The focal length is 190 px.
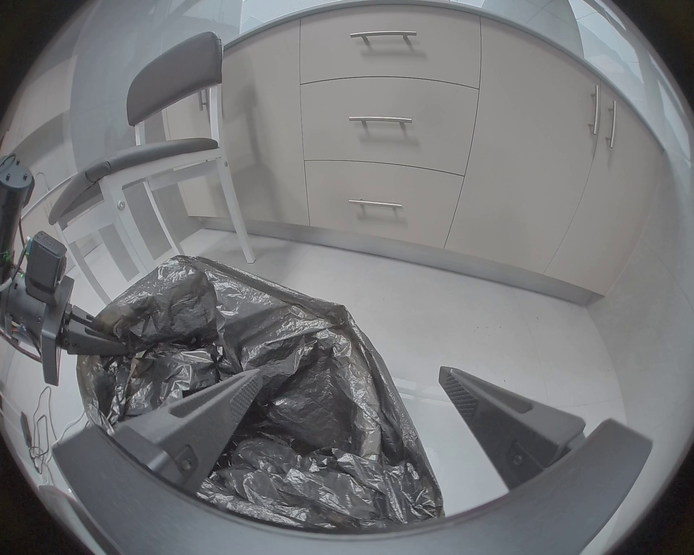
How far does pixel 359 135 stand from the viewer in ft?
1.36

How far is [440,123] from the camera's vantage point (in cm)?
33.4

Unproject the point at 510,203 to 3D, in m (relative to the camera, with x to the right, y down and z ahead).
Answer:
(0.439, -0.198, 0.379)

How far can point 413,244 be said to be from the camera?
0.63 m

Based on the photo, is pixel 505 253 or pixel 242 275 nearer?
pixel 242 275

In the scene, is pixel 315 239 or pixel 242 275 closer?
pixel 242 275

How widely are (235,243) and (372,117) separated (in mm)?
755

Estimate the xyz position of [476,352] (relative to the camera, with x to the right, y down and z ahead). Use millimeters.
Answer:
(322, 186, 388)

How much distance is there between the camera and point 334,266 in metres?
0.65

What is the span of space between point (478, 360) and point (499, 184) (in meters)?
0.45

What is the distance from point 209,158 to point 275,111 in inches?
9.46

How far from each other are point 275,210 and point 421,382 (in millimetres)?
701

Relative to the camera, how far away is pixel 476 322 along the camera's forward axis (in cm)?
45.8

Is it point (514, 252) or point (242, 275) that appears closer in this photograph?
point (242, 275)

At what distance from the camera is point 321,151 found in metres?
0.47

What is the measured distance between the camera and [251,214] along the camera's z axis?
0.70 m

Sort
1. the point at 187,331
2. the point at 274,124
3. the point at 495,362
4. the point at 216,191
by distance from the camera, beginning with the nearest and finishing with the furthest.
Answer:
the point at 187,331, the point at 495,362, the point at 274,124, the point at 216,191

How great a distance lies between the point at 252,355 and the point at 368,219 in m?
0.51

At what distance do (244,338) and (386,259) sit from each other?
60.9cm

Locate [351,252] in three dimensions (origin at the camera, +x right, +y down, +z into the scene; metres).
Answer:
(0.019, -0.097, 0.724)

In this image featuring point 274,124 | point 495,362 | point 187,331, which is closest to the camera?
point 187,331

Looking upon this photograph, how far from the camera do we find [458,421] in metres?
0.28

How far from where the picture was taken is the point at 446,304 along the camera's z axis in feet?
1.69
